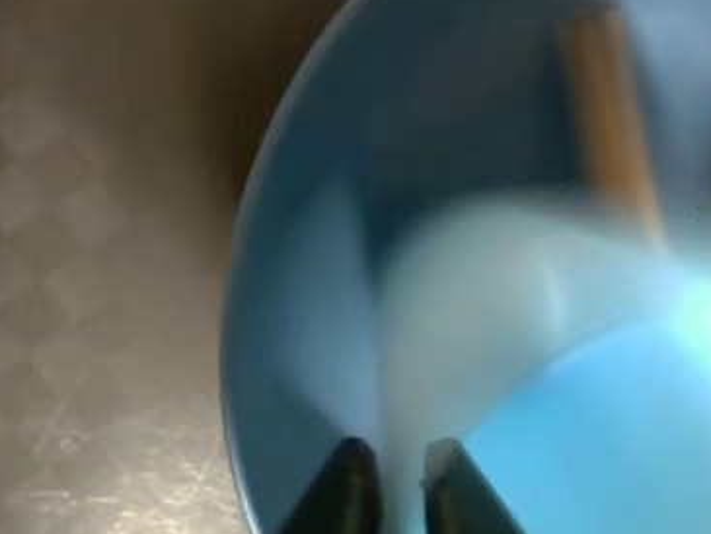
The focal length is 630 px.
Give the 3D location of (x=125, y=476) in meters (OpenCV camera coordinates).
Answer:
(-0.056, 0.052, 0.161)

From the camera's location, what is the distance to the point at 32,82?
144 mm

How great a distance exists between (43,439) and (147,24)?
3.97 inches

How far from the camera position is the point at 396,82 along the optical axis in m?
0.148

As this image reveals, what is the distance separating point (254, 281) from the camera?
13.1 cm

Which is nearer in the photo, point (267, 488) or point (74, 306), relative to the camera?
point (267, 488)

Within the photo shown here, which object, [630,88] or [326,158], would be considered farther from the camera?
[630,88]

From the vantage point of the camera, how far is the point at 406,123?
155 mm

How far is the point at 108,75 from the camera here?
0.483ft

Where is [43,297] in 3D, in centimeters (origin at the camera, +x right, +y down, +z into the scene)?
(-7.2, 0.7, 15.1)

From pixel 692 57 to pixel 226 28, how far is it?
0.409 ft

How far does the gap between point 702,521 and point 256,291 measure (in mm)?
102

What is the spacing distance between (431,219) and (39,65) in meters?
0.098

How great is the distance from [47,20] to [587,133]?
0.134 m

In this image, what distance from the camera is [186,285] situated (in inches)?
6.19

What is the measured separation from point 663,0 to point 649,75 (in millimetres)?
20

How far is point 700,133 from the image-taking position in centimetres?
17.5

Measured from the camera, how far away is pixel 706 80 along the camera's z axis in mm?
169

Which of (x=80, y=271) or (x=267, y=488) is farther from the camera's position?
(x=80, y=271)

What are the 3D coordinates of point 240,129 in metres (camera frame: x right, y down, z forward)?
(-0.028, -0.034, 0.155)

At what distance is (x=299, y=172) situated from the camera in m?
0.136
